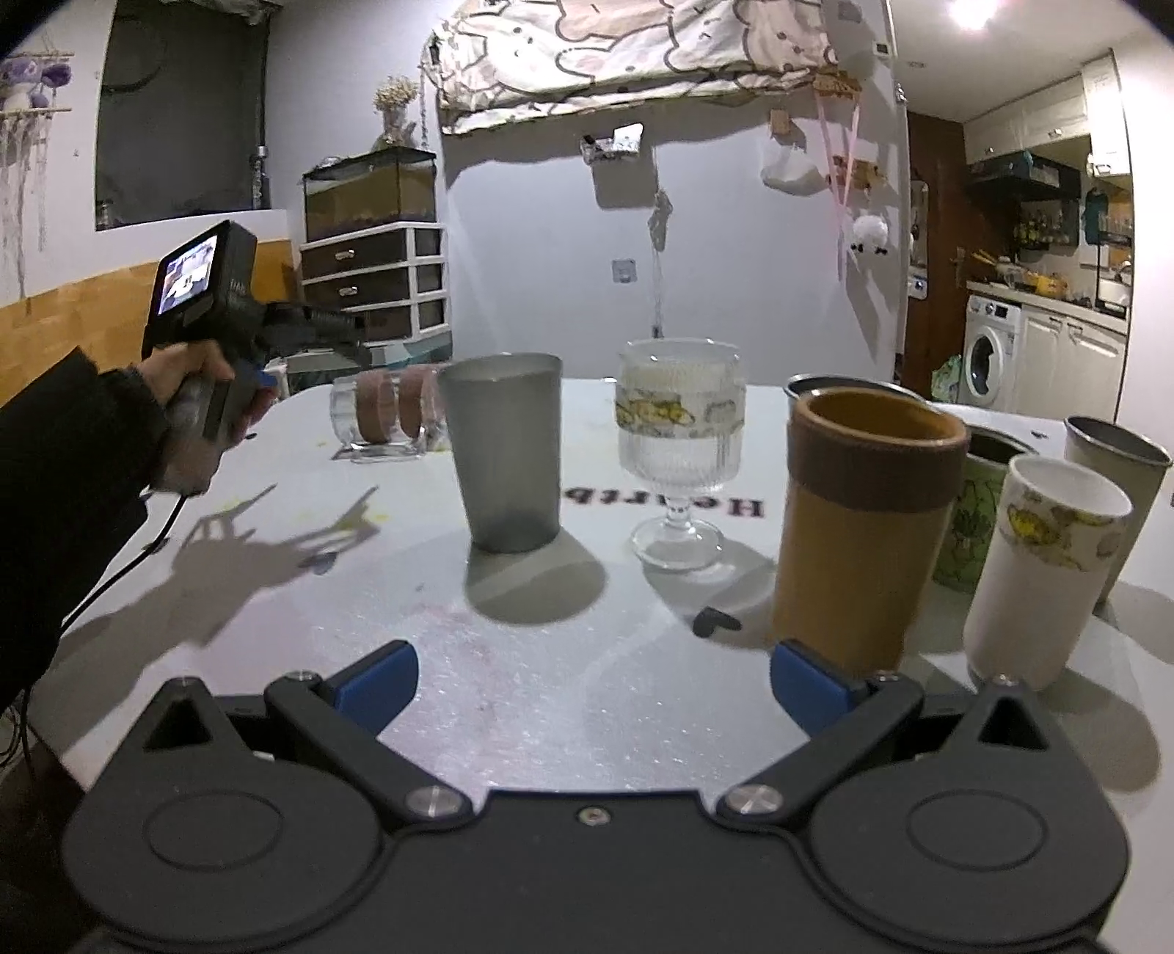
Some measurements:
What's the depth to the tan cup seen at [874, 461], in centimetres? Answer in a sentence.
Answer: The z-distance from the camera to the tan cup seen at [874, 461] is 16.2 cm.
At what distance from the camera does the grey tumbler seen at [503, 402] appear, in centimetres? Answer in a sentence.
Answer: Looking through the camera, the grey tumbler seen at [503, 402] is about 28.2 cm away.
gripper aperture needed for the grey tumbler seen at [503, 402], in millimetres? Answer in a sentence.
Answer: The physical width of the grey tumbler seen at [503, 402] comes out to 63 mm.
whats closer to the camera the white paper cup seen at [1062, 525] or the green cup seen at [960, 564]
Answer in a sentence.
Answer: When the white paper cup seen at [1062, 525] and the green cup seen at [960, 564] are compared by distance to the camera, the closer is the white paper cup.
